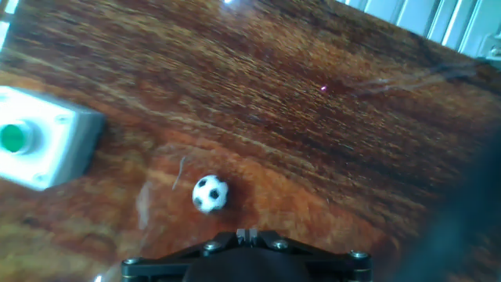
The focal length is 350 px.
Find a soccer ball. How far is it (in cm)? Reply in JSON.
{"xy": [209, 195], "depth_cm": 34.5}
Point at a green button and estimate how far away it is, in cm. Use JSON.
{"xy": [12, 136], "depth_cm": 28.3}
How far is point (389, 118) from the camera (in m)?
0.39
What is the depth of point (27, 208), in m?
0.37
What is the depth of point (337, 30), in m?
0.39
